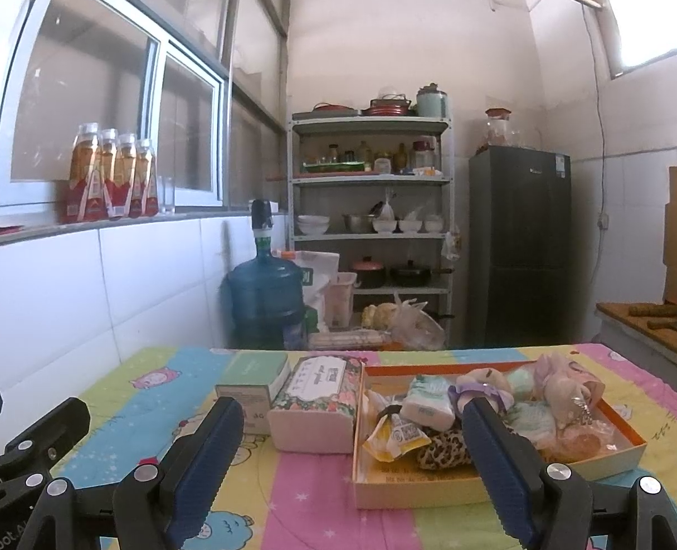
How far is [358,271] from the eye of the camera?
84.34 inches

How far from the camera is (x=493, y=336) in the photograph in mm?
1901

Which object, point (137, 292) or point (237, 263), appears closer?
point (137, 292)

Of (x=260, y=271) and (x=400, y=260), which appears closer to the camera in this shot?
(x=260, y=271)

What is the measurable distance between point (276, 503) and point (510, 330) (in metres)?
1.980

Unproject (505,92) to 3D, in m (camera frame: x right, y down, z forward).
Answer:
(1.250, -1.447, 2.161)

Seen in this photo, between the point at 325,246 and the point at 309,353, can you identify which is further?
the point at 325,246

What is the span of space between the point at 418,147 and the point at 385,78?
0.609 metres

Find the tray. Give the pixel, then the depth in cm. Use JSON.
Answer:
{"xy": [475, 491], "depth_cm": 22.4}

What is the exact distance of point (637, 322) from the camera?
2.622ft

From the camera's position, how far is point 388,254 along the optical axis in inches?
92.08

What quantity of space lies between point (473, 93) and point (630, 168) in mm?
1305

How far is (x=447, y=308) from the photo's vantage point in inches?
81.72

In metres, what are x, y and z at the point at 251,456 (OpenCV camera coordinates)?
(-0.093, 0.186, 0.314)

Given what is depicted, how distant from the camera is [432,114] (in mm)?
1924

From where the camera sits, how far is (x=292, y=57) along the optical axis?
7.415 feet

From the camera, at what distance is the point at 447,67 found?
2.174 metres

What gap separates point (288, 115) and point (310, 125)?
15.5 cm
